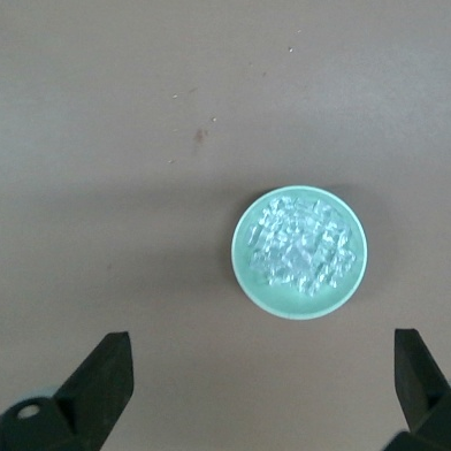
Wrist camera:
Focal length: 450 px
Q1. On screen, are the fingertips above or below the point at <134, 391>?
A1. above

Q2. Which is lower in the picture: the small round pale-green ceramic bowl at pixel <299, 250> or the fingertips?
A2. the fingertips

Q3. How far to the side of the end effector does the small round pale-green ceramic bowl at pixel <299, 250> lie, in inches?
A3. 0.8 to the right

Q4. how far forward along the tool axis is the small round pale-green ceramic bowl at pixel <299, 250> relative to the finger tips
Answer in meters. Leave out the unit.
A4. 0.303

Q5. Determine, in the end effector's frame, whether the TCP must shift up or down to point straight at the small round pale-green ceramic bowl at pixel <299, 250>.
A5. down

